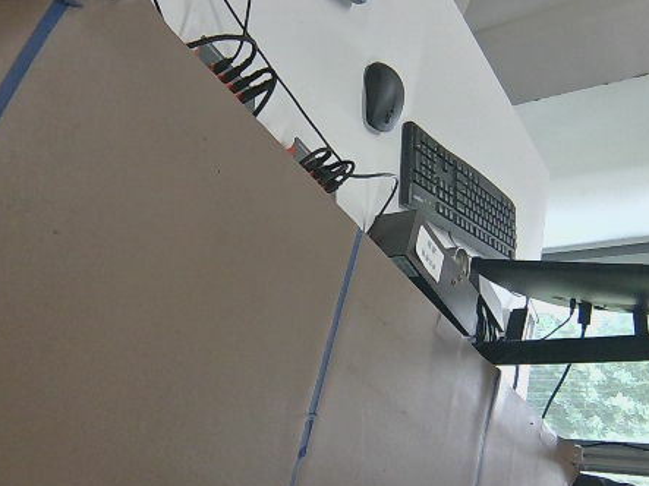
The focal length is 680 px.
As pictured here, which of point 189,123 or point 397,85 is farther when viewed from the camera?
point 397,85

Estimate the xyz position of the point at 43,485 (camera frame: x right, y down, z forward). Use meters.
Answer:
(-0.185, 0.159, 0.433)

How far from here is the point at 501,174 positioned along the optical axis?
1444 millimetres

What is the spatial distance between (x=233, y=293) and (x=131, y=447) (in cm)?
16.4

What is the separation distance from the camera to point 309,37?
91.9cm

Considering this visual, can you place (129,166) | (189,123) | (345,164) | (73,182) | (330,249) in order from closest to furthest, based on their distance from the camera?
(73,182) < (129,166) < (189,123) < (330,249) < (345,164)

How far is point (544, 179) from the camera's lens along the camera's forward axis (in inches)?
65.98

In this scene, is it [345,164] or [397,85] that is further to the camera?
[397,85]

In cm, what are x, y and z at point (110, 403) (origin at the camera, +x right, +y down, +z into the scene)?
(-15.5, 11.6, 48.3)

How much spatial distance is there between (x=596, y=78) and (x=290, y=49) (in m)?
1.656

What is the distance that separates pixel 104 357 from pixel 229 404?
0.136 metres

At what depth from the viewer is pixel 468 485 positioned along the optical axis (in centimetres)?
94.0

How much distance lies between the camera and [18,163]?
0.448 m

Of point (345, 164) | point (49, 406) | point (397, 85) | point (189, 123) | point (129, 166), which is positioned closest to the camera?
point (49, 406)

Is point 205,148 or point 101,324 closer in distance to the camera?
point 101,324

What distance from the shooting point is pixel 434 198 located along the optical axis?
1139 mm

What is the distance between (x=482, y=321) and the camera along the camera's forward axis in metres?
1.186

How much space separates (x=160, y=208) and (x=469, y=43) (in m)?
1.005

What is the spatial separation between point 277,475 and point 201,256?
0.218m

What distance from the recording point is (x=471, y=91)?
135.9cm

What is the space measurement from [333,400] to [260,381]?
11.9 centimetres

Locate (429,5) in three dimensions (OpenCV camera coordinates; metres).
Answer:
(0.187, -0.423, 1.243)

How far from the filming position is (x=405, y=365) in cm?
83.6
